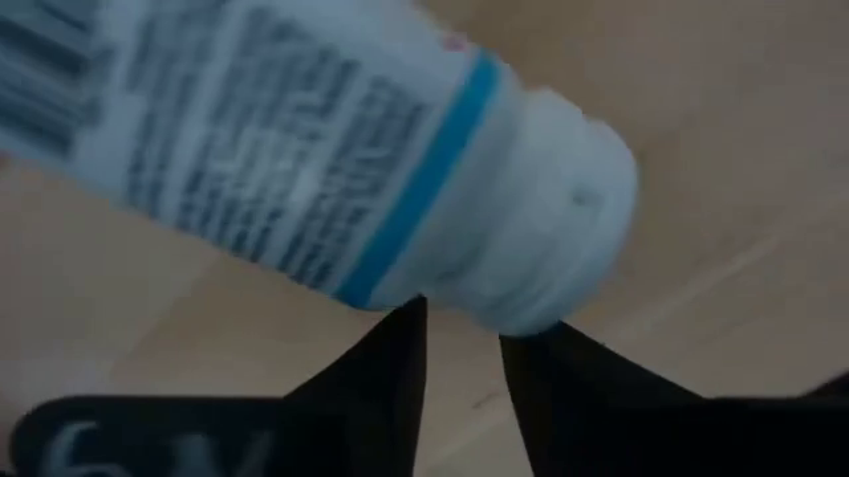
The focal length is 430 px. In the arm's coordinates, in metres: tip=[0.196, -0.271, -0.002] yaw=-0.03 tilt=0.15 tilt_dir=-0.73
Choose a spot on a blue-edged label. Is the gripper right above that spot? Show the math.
Blue-edged label: pixel (464, 118)
Going straight down, the gripper lands at: (461, 299)
Error right in the picture ≈ -0.008 m
Error up in the picture ≈ 0.055 m
Picture right, in the arm's axes = (cos(yaw), sin(yaw)) = (cos(-0.03), sin(-0.03)) = (1.000, -0.030)
Picture up, in the arm's axes = (-sin(yaw), cos(yaw)) = (0.030, 1.000)
Move = error right * picture right + error up * picture up = -0.008 * (1.000, -0.030) + 0.055 * (0.030, 1.000) = (-0.006, 0.055) m
Goal = tip + move = (0.196, -0.271) + (-0.006, 0.055) = (0.190, -0.216) m
Length of the move = sqrt((-0.006)^2 + 0.055^2) = 0.055 m
Lined up (within 0.02 m)? 0.055 >= 0.02, so no
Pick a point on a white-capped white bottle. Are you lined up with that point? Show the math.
White-capped white bottle: pixel (305, 126)
Going straight down, the gripper lands at: (461, 299)
Error right in the picture ≈ -0.029 m
Error up in the picture ≈ 0.054 m
Picture right, in the arm's axes = (cos(yaw), sin(yaw)) = (cos(-0.03), sin(-0.03)) = (1.000, -0.030)
Picture up, in the arm's axes = (-sin(yaw), cos(yaw)) = (0.030, 1.000)
Move = error right * picture right + error up * picture up = -0.029 * (1.000, -0.030) + 0.054 * (0.030, 1.000) = (-0.027, 0.055) m
Goal = tip + move = (0.196, -0.271) + (-0.027, 0.055) = (0.169, -0.216) m
Length of the move = sqrt((-0.027)^2 + 0.055^2) = 0.061 m
Lined up (within 0.02 m)? 0.061 >= 0.02, so no
